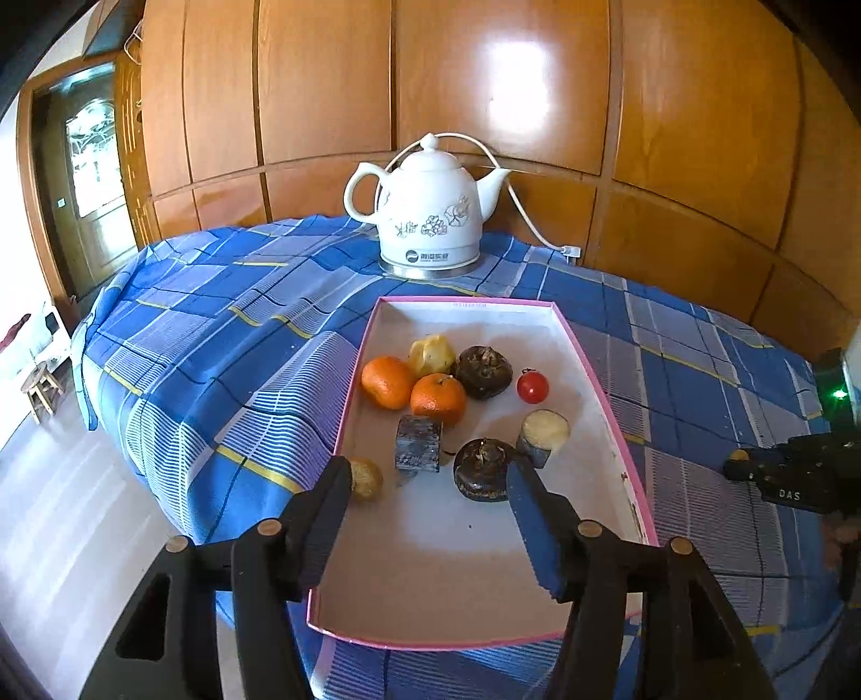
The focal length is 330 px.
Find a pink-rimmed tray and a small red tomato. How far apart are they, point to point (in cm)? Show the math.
Pink-rimmed tray: at (429, 567), depth ≈ 16.6 cm
Small red tomato: at (533, 387), depth ≈ 24.8 cm
Offset across the image ≈ 12.9 cm
Depth offset = 24.8 − 16.6 = 8.2 cm
Total distance = √(offset across the image² + depth offset²) = √(12.9² + 8.2²) = 15.3 cm
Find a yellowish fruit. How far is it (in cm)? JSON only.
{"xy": [431, 356], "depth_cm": 26.3}
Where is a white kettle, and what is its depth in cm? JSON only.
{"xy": [431, 212], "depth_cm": 38.2}
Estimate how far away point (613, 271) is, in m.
0.52
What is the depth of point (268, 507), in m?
0.18
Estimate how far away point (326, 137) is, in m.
0.55
